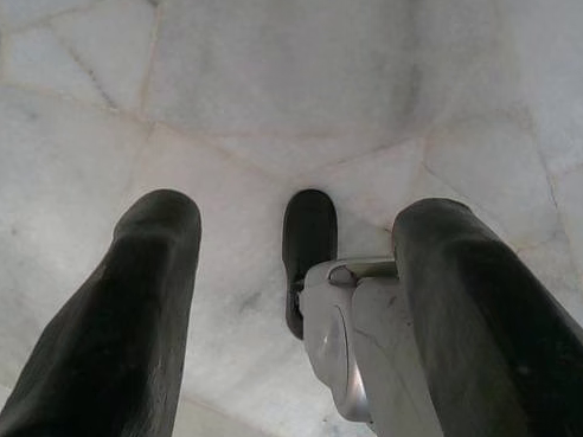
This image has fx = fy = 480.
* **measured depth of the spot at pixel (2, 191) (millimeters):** 617
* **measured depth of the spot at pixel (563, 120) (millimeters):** 649
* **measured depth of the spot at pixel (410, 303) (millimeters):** 98
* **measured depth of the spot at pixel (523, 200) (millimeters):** 655
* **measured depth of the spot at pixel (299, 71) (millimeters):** 616
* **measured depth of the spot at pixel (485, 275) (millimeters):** 75
